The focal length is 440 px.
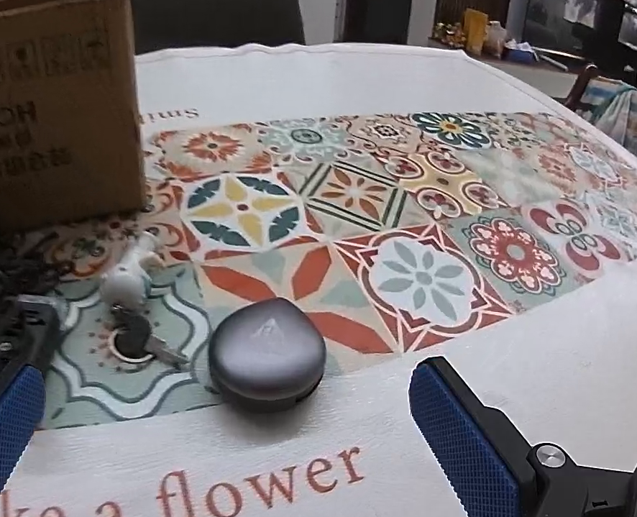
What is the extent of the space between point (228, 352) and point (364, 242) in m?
0.14

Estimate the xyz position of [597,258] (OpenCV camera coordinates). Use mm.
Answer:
(243, 4, 327)

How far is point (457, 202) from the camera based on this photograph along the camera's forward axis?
35.6 cm

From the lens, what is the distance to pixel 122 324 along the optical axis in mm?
208

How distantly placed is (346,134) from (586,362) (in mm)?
298

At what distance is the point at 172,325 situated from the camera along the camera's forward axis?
0.22 meters

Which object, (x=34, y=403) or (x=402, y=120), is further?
(x=402, y=120)

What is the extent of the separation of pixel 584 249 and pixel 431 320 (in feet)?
0.62

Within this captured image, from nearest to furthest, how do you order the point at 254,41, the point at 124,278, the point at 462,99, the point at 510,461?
the point at 510,461, the point at 124,278, the point at 462,99, the point at 254,41

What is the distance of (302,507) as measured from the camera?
0.16m

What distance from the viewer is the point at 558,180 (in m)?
0.42

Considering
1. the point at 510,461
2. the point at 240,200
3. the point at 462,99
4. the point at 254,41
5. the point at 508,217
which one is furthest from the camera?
the point at 254,41

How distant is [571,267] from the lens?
312 millimetres

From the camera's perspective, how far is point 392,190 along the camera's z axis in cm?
35.4

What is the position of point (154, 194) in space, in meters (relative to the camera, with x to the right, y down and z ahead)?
(-0.120, -0.047, 0.309)

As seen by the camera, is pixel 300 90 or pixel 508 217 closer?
pixel 508 217

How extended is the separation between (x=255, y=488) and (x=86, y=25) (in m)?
0.24

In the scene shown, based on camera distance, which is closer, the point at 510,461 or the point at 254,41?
the point at 510,461

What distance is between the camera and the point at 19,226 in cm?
24.8

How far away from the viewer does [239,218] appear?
0.984 feet

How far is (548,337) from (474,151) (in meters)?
0.24

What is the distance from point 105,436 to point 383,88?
0.52 meters

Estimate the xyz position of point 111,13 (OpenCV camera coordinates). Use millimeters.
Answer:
(-105, -132, 191)
